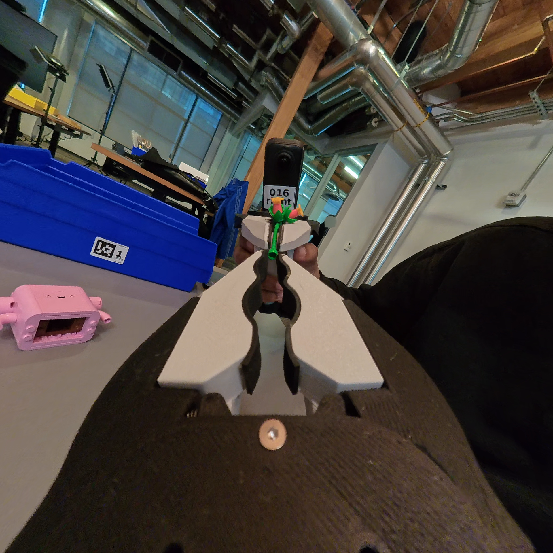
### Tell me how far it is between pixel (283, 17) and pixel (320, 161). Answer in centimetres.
About 279.5 centimetres, straight-line.

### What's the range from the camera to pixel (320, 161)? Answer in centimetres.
Somewhere near 489.1 centimetres.

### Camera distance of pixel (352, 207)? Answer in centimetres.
Pixel (352, 207) sits about 314.1 centimetres away.

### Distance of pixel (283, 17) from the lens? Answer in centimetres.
Looks like 223.3 centimetres.

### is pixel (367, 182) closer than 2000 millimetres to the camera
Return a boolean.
False

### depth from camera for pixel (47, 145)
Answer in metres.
Its depth is about 3.853 metres.

